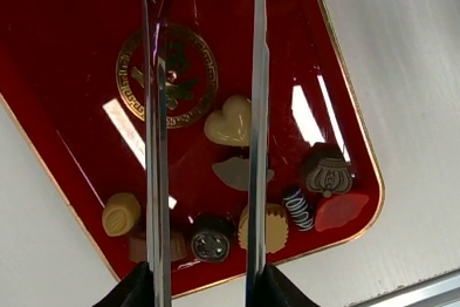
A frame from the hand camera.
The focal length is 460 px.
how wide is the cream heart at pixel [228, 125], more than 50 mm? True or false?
False.
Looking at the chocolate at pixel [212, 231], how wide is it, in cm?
2.3 cm.
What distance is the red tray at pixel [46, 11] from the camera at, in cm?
23.5 cm.
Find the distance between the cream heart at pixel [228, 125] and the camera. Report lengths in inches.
9.5 in.
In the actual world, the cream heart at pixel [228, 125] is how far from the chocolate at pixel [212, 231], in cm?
6.2 cm.
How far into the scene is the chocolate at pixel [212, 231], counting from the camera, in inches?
10.5 in.
